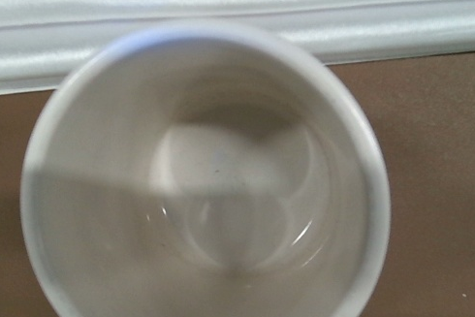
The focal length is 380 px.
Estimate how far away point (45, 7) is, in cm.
17.6
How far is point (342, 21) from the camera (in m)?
0.16
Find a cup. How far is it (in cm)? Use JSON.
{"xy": [205, 199], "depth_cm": 17.5}
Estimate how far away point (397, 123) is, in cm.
16.2
